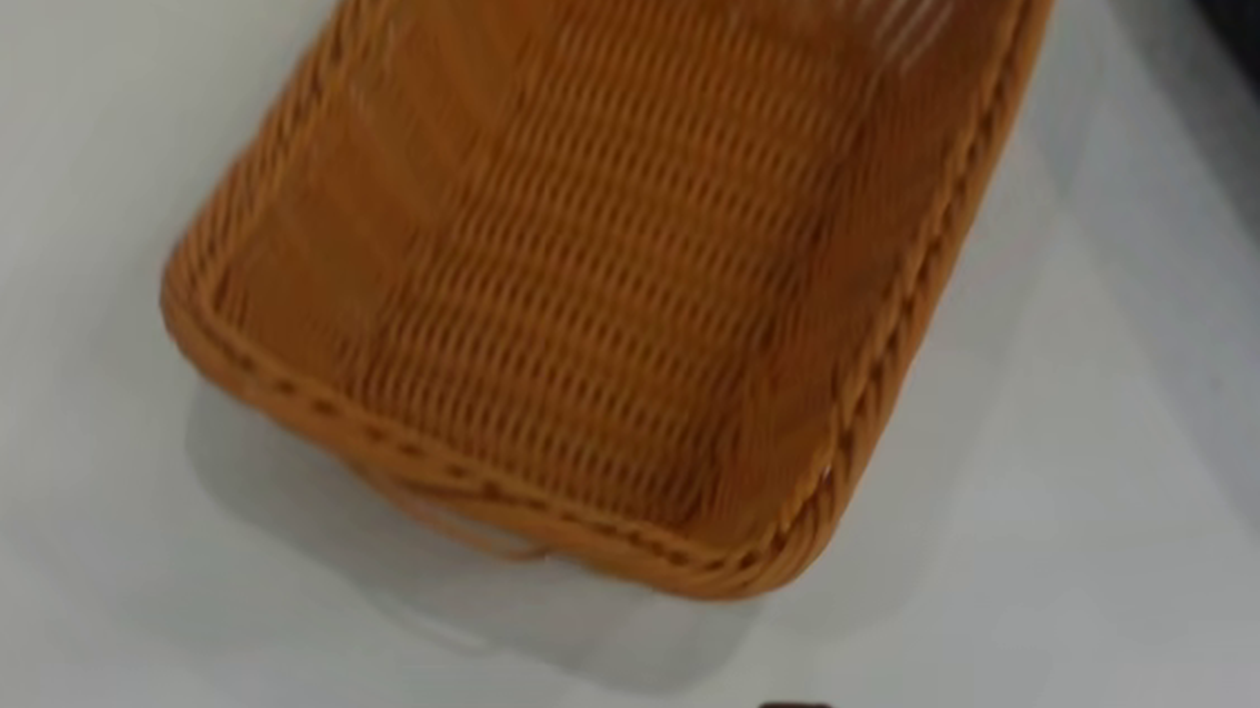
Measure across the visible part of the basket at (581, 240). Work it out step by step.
Actual size ≈ 20.1 cm
Edges: (308, 54), (930, 313)
Size in the image = √((930 - 308)² + (313 - 54)²) = 674 px
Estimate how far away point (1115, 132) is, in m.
0.54
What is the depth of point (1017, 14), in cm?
42.8
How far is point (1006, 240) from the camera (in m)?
0.51
